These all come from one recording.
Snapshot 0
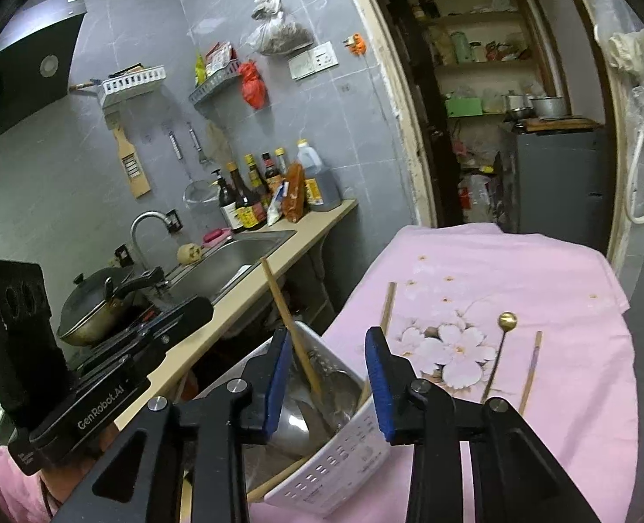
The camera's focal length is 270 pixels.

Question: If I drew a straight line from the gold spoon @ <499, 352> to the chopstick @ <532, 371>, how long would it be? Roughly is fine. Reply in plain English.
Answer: Approximately 6 centimeters.

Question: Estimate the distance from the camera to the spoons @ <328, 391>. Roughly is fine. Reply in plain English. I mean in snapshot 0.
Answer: Looks like 19 centimeters.

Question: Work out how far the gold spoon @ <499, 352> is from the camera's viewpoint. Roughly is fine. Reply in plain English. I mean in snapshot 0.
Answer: Looks like 27 centimeters.

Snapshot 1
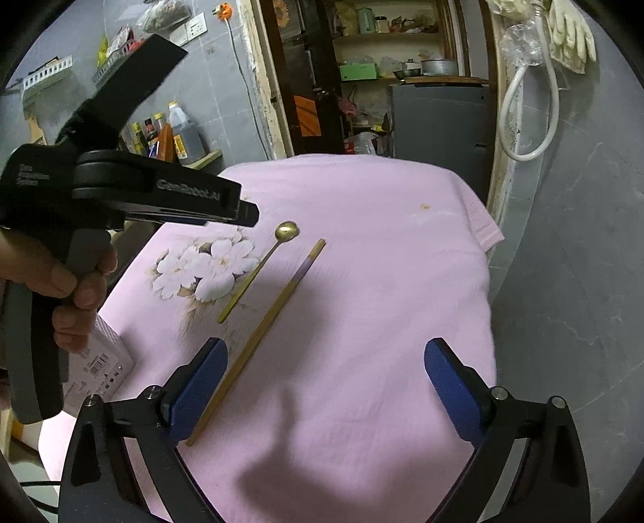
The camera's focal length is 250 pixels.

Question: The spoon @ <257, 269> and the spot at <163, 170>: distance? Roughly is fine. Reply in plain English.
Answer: Roughly 18 centimeters.

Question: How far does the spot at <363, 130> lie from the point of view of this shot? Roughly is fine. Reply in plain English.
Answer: The depth is 163 centimeters.

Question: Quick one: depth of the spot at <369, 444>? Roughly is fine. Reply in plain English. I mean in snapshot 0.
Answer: That's 18 centimeters.

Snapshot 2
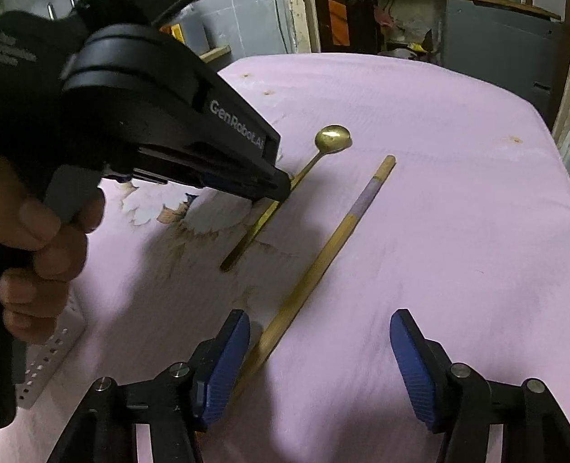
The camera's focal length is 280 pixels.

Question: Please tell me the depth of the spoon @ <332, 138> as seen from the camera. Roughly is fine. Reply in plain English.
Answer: 21 centimeters, roughly.

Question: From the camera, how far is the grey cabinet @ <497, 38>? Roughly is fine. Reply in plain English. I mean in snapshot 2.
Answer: The depth is 54 centimeters.

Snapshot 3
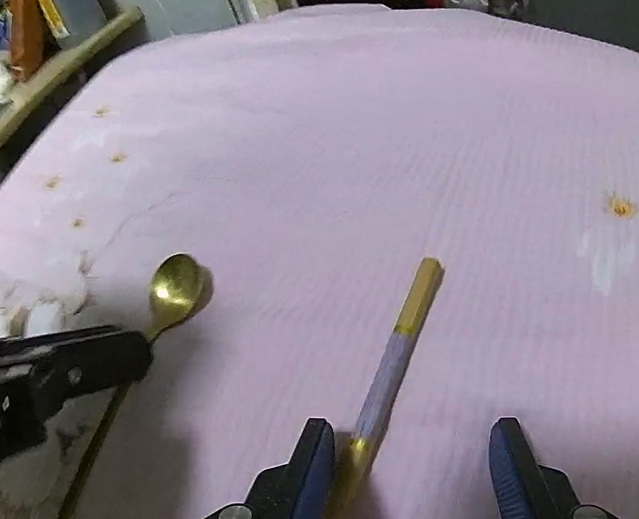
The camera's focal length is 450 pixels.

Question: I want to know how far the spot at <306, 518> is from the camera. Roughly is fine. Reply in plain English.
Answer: About 8 centimeters.

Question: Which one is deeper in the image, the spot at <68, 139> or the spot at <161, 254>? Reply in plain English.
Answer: I'd go with the spot at <68, 139>.

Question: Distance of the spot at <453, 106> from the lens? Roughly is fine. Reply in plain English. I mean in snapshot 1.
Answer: Close to 72 centimeters.

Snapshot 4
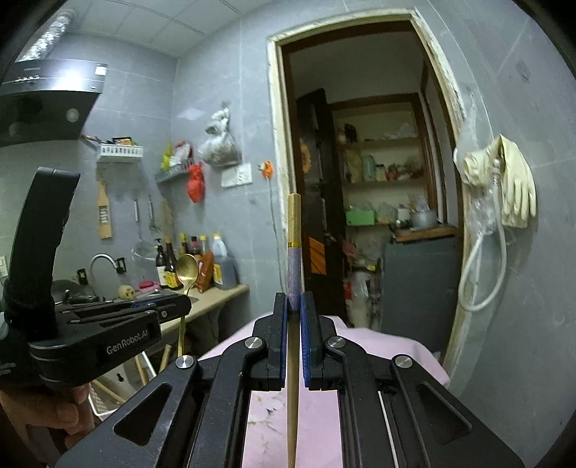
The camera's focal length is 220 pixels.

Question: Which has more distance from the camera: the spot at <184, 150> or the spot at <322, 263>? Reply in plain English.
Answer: I'd go with the spot at <322, 263>.

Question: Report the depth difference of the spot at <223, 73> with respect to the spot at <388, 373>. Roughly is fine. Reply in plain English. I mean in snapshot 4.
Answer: Around 83 centimeters deeper.

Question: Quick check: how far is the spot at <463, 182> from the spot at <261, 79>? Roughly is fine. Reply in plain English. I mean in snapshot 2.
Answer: Best guess: 28 centimeters.

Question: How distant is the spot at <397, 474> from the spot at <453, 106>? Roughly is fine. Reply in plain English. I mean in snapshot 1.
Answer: Just about 110 centimeters.

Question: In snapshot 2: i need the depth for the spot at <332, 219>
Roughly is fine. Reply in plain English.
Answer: Depth: 16 centimeters.

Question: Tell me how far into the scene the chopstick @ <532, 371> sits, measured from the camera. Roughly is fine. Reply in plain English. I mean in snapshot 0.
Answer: It's about 23 centimeters away.

